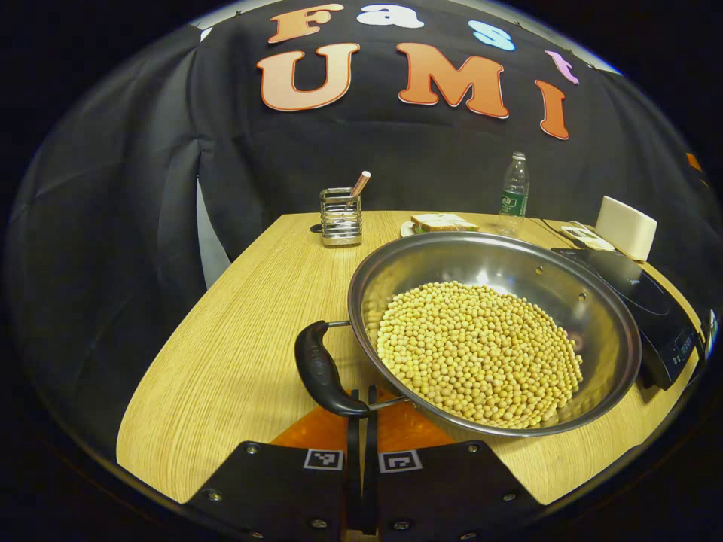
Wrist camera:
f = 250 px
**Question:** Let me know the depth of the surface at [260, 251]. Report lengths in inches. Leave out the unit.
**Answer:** 16.6

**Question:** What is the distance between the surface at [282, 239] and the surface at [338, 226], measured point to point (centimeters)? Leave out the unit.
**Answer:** 13.4

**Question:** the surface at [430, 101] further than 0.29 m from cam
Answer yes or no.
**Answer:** Yes

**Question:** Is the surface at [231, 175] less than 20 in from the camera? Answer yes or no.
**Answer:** No

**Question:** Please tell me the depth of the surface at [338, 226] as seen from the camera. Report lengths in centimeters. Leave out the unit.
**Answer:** 41.9

